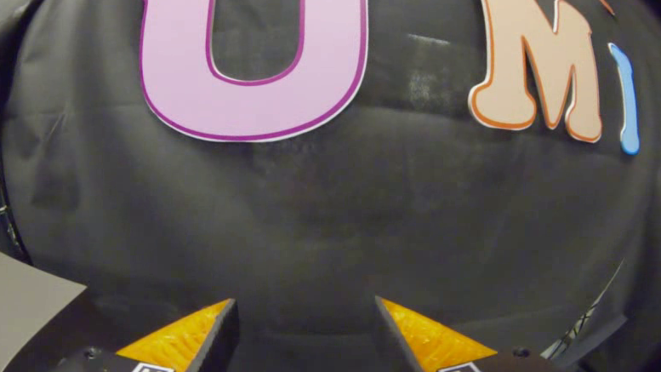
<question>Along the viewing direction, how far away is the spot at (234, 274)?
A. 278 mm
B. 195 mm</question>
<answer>A</answer>
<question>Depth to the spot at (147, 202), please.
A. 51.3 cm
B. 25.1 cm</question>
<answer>B</answer>
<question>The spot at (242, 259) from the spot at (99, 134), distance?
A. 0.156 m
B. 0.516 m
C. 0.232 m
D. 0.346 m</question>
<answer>C</answer>
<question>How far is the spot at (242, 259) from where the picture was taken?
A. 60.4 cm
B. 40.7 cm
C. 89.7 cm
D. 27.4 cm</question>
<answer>D</answer>
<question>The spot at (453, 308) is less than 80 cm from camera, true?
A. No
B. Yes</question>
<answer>B</answer>
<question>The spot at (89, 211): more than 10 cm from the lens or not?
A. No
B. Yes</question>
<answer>B</answer>
